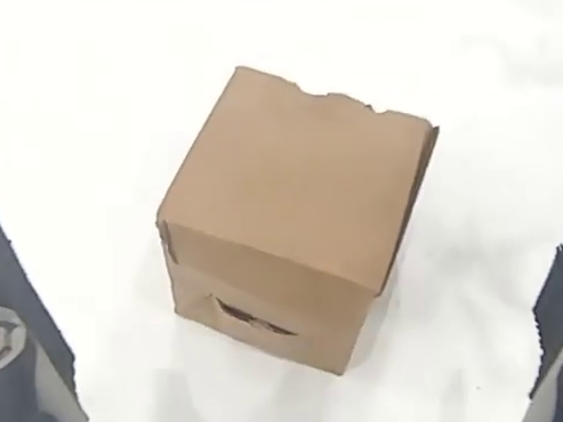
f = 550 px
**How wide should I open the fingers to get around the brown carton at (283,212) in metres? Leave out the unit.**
0.078

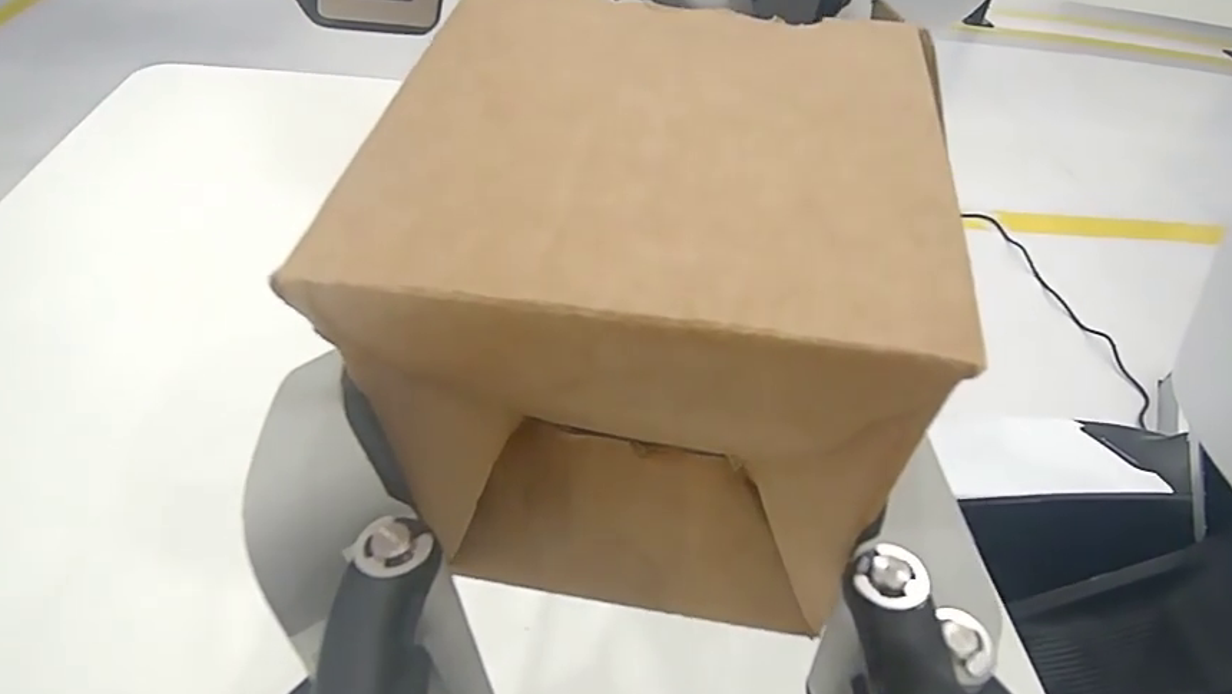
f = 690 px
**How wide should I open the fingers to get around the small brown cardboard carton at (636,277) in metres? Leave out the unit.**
0.079

